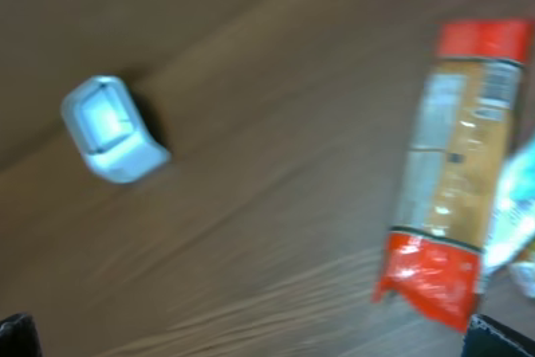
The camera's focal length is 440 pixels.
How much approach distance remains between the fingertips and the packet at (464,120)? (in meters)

0.318 meters

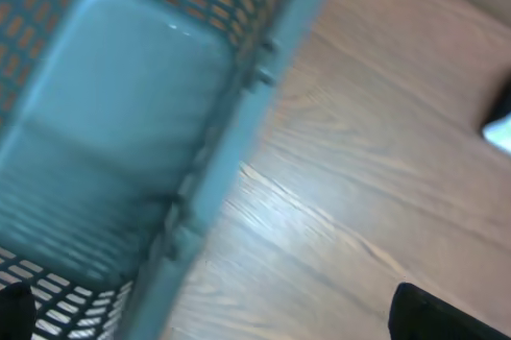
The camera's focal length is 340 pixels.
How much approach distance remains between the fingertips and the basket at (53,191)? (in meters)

0.308 meters

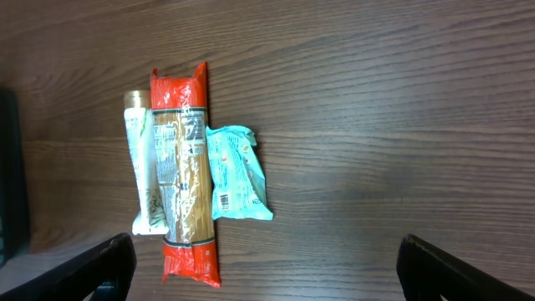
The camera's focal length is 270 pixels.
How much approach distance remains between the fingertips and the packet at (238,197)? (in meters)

0.224 meters

